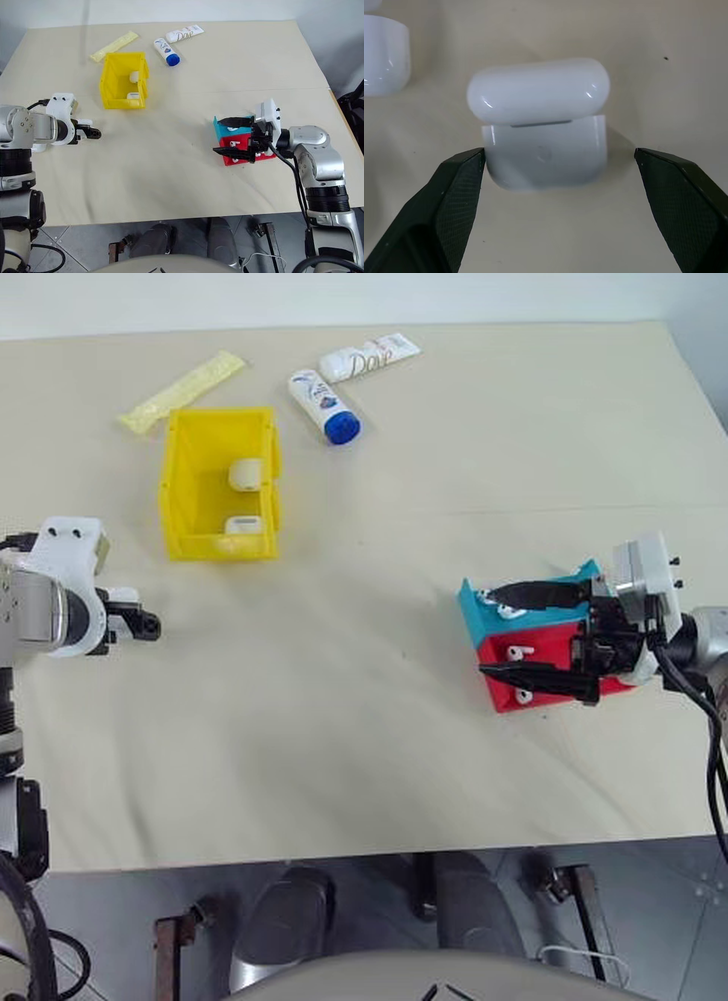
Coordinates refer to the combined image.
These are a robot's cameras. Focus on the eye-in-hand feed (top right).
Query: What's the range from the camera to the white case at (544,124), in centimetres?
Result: The camera is 8.8 centimetres from the white case at (544,124).
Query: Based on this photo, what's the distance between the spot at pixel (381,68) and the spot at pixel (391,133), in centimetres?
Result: I get 3.6 centimetres.
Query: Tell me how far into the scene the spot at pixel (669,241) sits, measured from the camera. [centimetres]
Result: Its depth is about 7.5 centimetres.
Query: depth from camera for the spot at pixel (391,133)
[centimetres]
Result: Looks like 11.9 centimetres.
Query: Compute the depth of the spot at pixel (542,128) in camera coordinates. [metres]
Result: It's 0.088 metres away.
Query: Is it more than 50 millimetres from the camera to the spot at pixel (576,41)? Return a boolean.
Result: True
